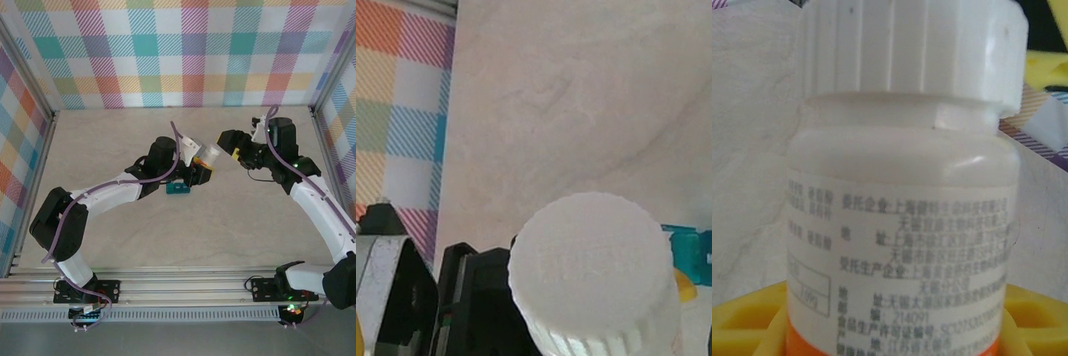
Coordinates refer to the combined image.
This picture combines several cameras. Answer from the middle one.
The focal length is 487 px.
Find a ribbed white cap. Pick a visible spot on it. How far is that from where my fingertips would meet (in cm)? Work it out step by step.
Where the fingertips would meet: at (535, 329), depth ~ 9.3 cm
Ribbed white cap: at (593, 274), depth ~ 11.5 cm
Forward = object depth - fingertip depth = 11.5 - 9.3 = 2.2 cm
Right of the fingertips ~ 1.4 cm
Down from the fingertips ~ -0.4 cm
Distance = sqrt(forward**2 + right**2 + down**2) = sqrt(2.2**2 + 1.4**2 + (-0.4)**2) = 2.6 cm
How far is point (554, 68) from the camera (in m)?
0.58
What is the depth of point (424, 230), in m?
0.85
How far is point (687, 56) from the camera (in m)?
0.42
